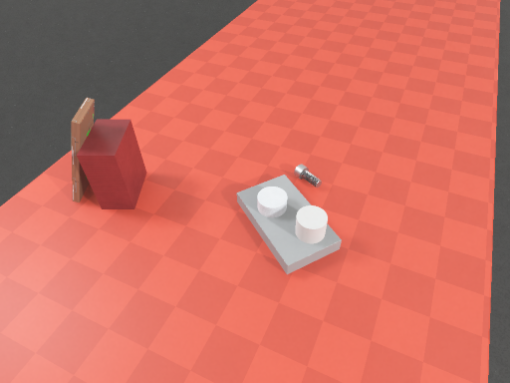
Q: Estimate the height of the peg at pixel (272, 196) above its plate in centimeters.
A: Around 1.8 cm.
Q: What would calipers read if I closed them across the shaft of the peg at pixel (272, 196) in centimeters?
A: Around 3.6 cm.
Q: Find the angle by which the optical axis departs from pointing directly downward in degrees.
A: Around 44°.
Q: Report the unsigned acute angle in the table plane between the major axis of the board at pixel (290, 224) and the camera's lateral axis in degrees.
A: Around 62°.
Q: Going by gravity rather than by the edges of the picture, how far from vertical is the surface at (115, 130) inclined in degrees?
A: Around 90°.
